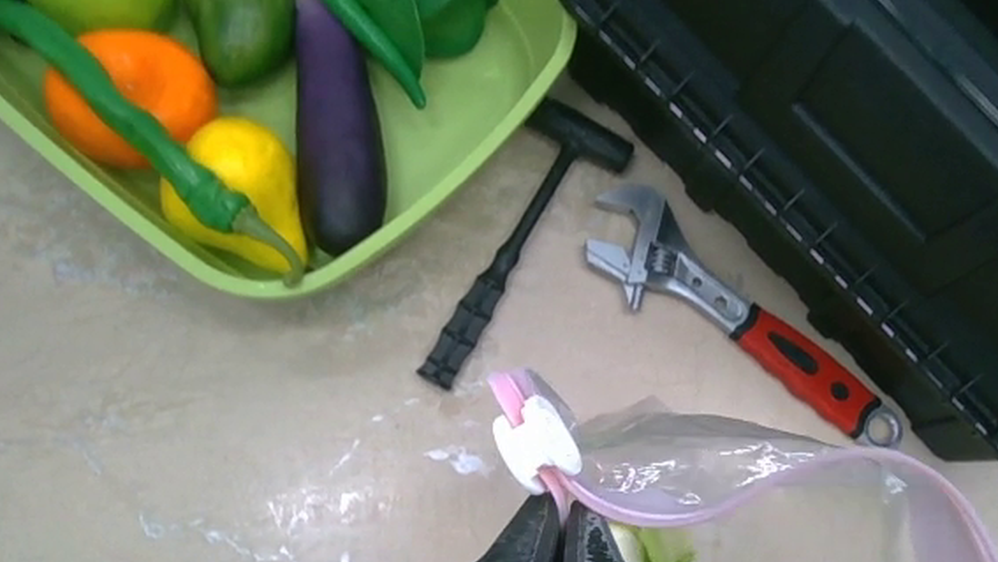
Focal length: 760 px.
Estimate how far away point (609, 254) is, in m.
0.491
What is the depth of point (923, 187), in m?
0.353
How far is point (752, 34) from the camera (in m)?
0.362
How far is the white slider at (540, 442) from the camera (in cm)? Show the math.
Real span ≈ 1.2 cm
Endpoints: (506, 462), (567, 428)
Apparent span = √((567 - 506)² + (462 - 428)²) = 70 px
Distance from the camera = focal length × real span / apparent span = 760 × 1.2 / 70 = 13.0 cm
